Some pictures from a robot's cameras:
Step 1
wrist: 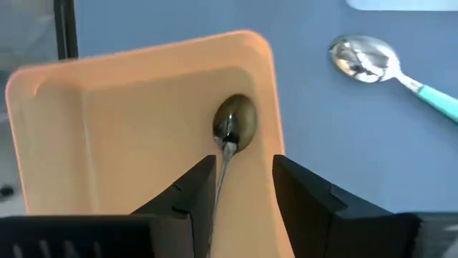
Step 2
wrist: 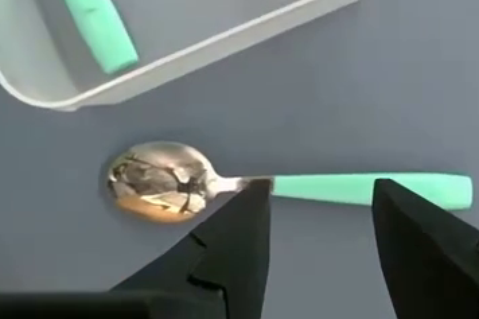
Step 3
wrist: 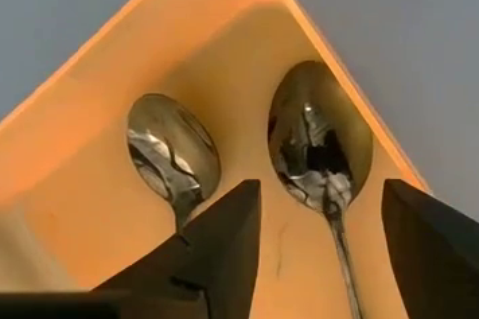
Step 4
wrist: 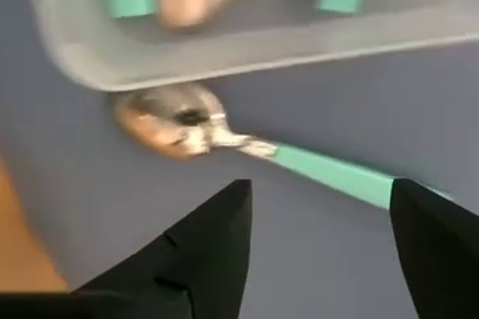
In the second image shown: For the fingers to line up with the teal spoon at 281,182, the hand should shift 0.015 m left.
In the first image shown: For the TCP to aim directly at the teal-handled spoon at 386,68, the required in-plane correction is 0.129 m right and 0.034 m up.
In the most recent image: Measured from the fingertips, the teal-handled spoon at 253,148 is 0.119 m away.
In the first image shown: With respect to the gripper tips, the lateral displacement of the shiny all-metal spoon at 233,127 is 0.006 m left.
